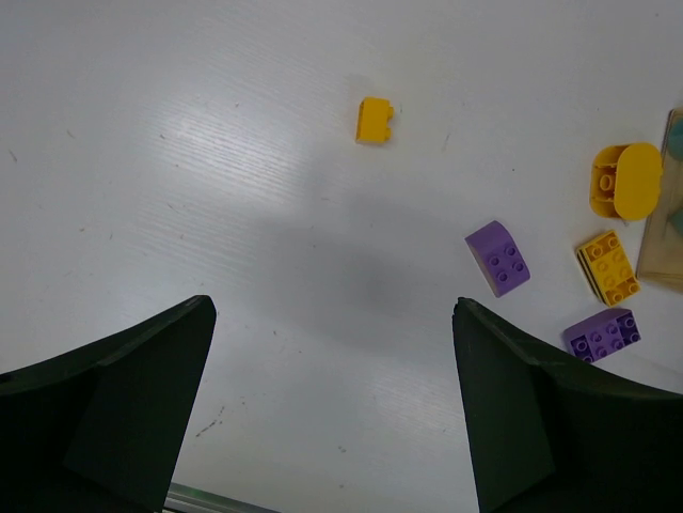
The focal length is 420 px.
What's the small yellow lego at (376, 111)'s width? Round it. 2 centimetres
How far does the small yellow lego at (376, 111) sit from the rounded yellow lego at (626, 171)? Round it. 21 centimetres
Give an estimate of the overall length of the small yellow lego at (376, 111). Round it. 3 centimetres
